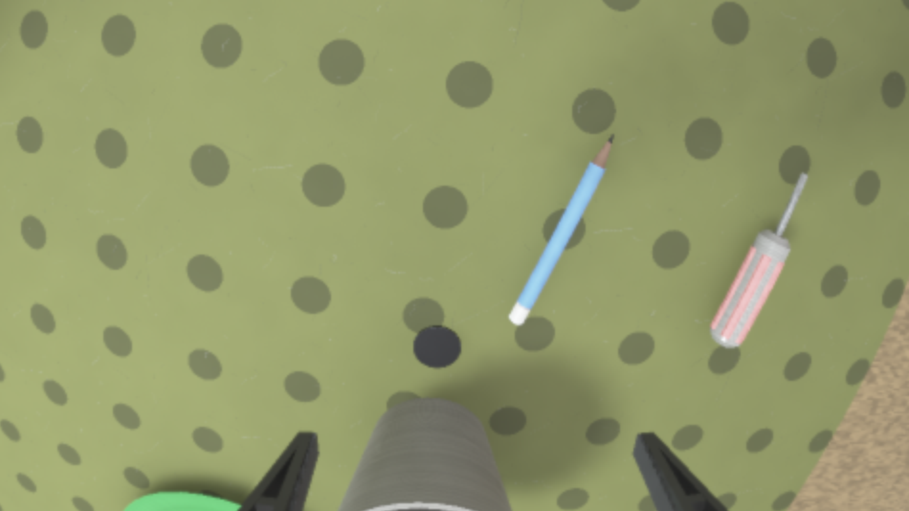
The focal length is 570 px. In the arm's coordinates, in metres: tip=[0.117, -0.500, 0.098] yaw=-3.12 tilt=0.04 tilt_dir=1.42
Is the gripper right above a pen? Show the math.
Pen: at (561, 234)
Going straight down, the gripper lands at: (464, 241)
Error right in the image ≈ 0.041 m
Error up in the image ≈ 0.007 m
Image right, in the arm's axes = (cos(yaw), sin(yaw)) = (cos(-3.12), sin(-3.12)) = (-1.000, -0.022)
Image up, in the arm's axes = (-sin(yaw), cos(yaw)) = (0.022, -1.000)
Move = error right × image right + error up × image up = 0.041 × (-1.000, -0.022) + 0.007 × (0.022, -1.000) = (-0.041, -0.008) m
Goal = tip + move = (0.117, -0.500) + (-0.041, -0.008) = (0.076, -0.508) m
Length of the move = √((-0.041)² + (-0.008)²) = 0.042 m
Lined up (within 0.02 m)? 0.042 ≥ 0.02, so no
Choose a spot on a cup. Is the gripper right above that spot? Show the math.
Cup: at (425, 473)
Going straight down, the gripper lands at: (464, 241)
Error right in the image ≈ -0.014 m
Error up in the image ≈ -0.073 m
Image right, in the arm's axes = (cos(yaw), sin(yaw)) = (cos(-3.12), sin(-3.12)) = (-1.000, -0.022)
Image up, in the arm's axes = (-sin(yaw), cos(yaw)) = (0.022, -1.000)
Move = error right × image right + error up × image up = -0.014 × (-1.000, -0.022) + (-0.073) × (0.022, -1.000) = (0.012, 0.073) m
Goal = tip + move = (0.117, -0.500) + (0.012, 0.073) = (0.129, -0.427) m
Length of the move = √(0.012² + 0.073²) = 0.074 m
Lined up (within 0.02 m)? 0.074 ≥ 0.02, so no
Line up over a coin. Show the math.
Coin: at (437, 347)
Going straight down, the gripper lands at: (464, 241)
Error right in the image ≈ -0.010 m
Error up in the image ≈ -0.052 m
Image right, in the arm's axes = (cos(yaw), sin(yaw)) = (cos(-3.12), sin(-3.12)) = (-1.000, -0.022)
Image up, in the arm's axes = (-sin(yaw), cos(yaw)) = (0.022, -1.000)
Move = error right × image right + error up × image up = -0.010 × (-1.000, -0.022) + (-0.052) × (0.022, -1.000) = (0.009, 0.052) m
Goal = tip + move = (0.117, -0.500) + (0.009, 0.052) = (0.126, -0.448) m
Length of the move = √(0.009² + 0.052²) = 0.053 m
Lined up already (within 0.02 m)? 0.053 ≥ 0.02, so no
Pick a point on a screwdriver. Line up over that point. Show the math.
Screwdriver: at (754, 280)
Going straight down, the gripper lands at: (464, 241)
Error right in the image ≈ 0.134 m
Error up in the image ≈ -0.010 m
Image right, in the arm's axes = (cos(yaw), sin(yaw)) = (cos(-3.12), sin(-3.12)) = (-1.000, -0.022)
Image up, in the arm's axes = (-sin(yaw), cos(yaw)) = (0.022, -1.000)
Move = error right × image right + error up × image up = 0.134 × (-1.000, -0.022) + (-0.010) × (0.022, -1.000) = (-0.134, 0.007) m
Goal = tip + move = (0.117, -0.500) + (-0.134, 0.007) = (-0.017, -0.493) m
Length of the move = √((-0.134)² + 0.007²) = 0.134 m
Lined up already (within 0.02 m)? 0.134 ≥ 0.02, so no
